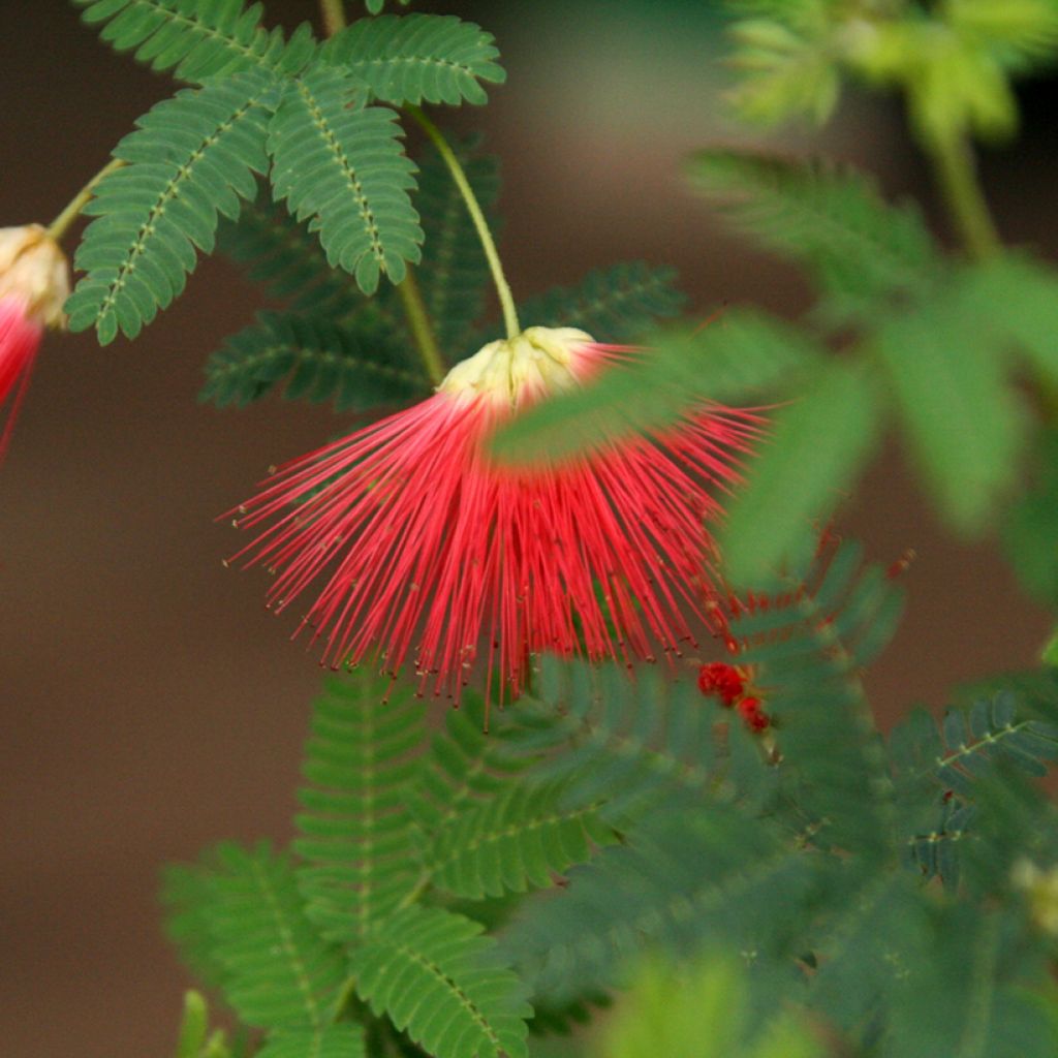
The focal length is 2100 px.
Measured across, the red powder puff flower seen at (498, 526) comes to 6 cm.
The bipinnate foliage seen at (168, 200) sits 24 cm from the camera.
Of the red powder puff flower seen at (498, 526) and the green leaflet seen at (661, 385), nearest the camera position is the green leaflet.
